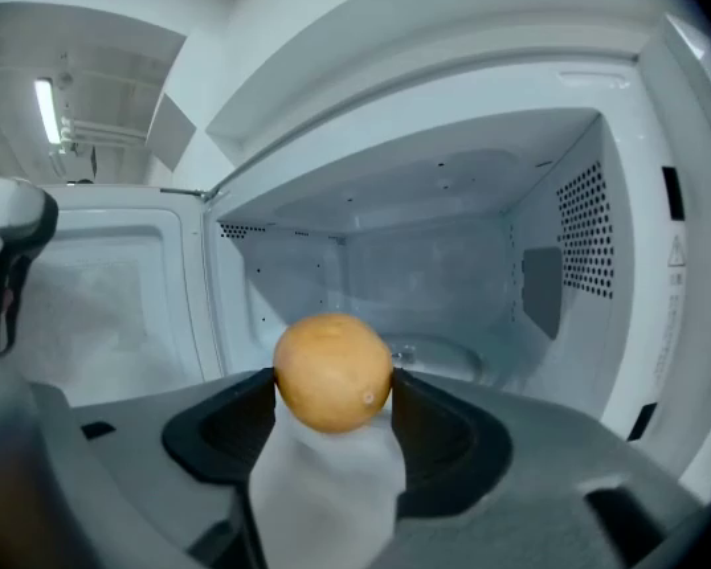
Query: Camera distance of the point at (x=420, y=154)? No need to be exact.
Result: 4 inches
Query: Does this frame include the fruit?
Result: yes
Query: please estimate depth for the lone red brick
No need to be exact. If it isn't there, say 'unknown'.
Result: unknown
